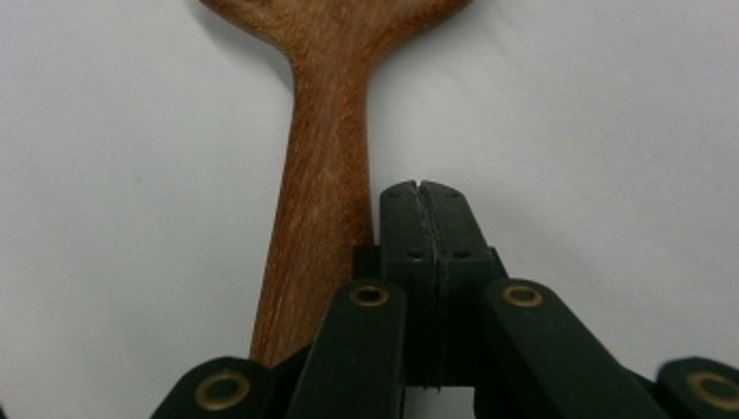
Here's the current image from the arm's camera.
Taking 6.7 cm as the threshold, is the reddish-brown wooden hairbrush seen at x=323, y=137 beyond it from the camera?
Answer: yes
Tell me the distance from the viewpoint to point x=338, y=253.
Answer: approx. 9.2 cm
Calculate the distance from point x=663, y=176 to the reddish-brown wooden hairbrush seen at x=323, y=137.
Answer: approx. 8.7 cm
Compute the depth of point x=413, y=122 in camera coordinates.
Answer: approx. 12.2 cm
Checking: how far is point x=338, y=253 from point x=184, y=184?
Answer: approx. 5.5 cm
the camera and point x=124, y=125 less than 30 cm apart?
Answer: yes
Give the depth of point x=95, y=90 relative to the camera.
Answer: approx. 12.9 cm
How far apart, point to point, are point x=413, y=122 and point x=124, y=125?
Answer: approx. 7.9 cm
